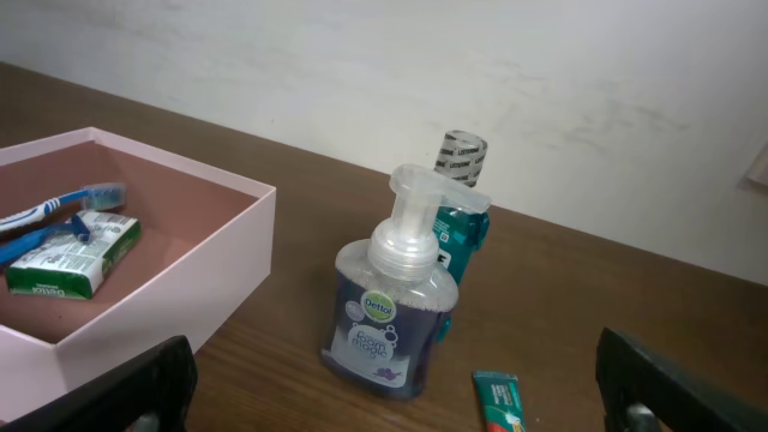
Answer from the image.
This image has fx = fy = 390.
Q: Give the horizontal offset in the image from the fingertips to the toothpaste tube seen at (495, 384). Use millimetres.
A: 87mm right
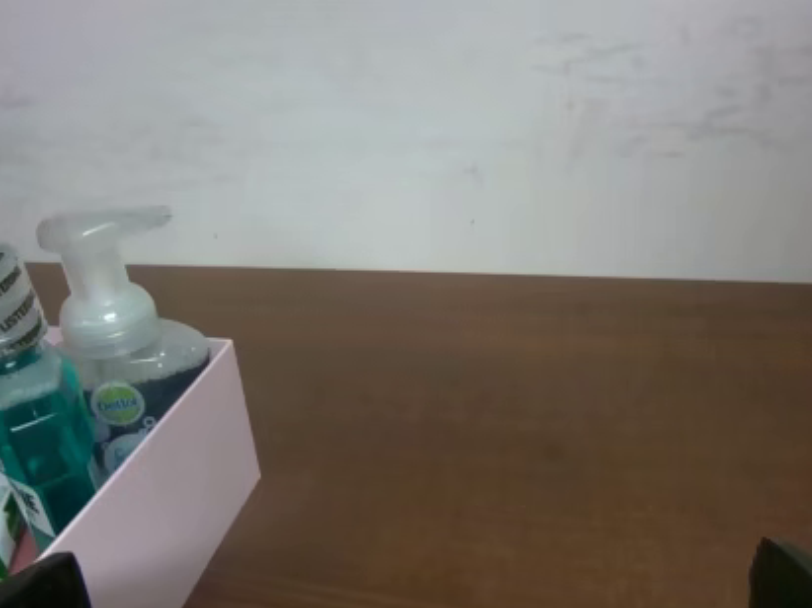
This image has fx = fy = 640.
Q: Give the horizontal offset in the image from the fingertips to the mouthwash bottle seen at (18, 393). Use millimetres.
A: 128mm left
